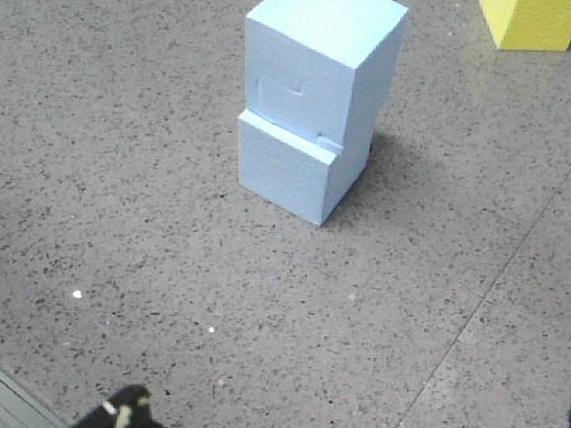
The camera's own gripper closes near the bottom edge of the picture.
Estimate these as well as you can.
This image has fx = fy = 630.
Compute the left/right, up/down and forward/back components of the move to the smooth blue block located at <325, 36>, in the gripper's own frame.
left 0.017 metres, up 0.063 metres and forward 0.222 metres
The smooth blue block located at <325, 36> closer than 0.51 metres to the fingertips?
yes
